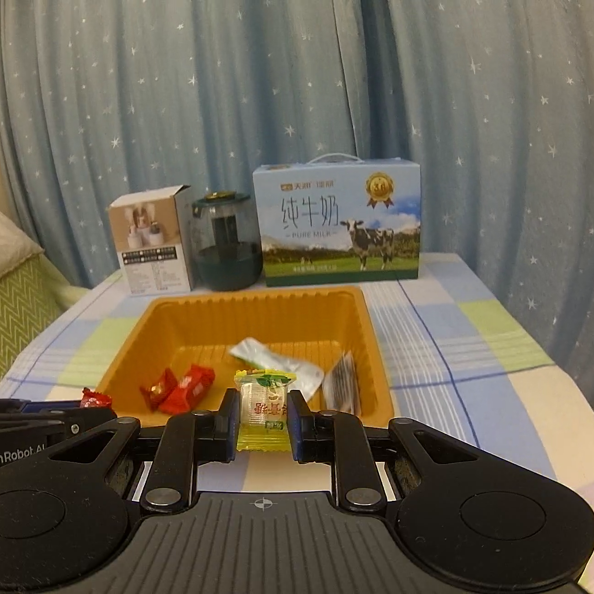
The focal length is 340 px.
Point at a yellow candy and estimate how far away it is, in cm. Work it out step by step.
Location: (265, 403)
Edge pixels: (265, 368), (265, 452)
Span in the image = 452 - 368 = 84 px
Actual span ≈ 3.7 cm
Distance from the camera = focal length * actual span / span in the image = 340 * 3.7 / 84 = 15.0 cm
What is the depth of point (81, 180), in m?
1.07
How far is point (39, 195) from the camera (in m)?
1.16
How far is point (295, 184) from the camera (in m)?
0.51
